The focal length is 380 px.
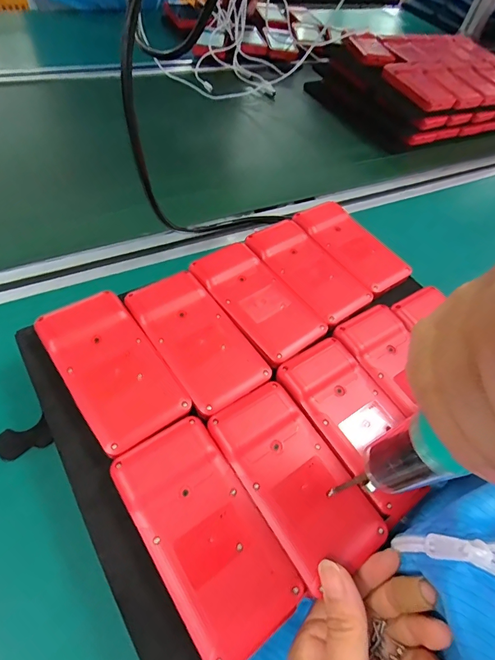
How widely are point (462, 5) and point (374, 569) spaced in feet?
5.27

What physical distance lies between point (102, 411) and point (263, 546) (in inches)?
5.03

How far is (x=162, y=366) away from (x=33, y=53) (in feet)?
3.54

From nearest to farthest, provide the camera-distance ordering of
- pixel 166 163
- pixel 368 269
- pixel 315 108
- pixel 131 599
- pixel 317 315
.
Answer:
1. pixel 131 599
2. pixel 317 315
3. pixel 368 269
4. pixel 166 163
5. pixel 315 108

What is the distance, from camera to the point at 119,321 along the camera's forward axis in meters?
0.28

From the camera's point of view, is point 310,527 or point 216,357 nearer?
point 310,527

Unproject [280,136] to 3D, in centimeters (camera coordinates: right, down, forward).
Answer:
(5.5, -32.5, 62.9)

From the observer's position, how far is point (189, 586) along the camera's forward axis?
0.20 metres

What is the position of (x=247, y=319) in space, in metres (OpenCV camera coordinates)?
(0.000, -0.008, 0.302)

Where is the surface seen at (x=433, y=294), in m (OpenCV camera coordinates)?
(0.169, -0.032, 0.341)

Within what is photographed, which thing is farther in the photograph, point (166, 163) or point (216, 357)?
point (166, 163)

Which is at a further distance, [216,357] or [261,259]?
[261,259]

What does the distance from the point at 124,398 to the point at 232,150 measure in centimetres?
49.4

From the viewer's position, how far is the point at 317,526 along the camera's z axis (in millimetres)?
223

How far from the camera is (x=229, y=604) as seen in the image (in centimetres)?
19.6

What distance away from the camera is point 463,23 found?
3.716 ft

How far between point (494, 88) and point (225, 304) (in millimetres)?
701

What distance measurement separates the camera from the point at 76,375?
251 millimetres

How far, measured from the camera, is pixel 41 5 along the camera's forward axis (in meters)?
0.86

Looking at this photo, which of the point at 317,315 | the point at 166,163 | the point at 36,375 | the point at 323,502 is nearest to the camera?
the point at 323,502

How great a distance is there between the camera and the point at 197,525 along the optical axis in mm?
212

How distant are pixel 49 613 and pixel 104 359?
165 millimetres

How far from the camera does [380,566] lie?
0.705ft
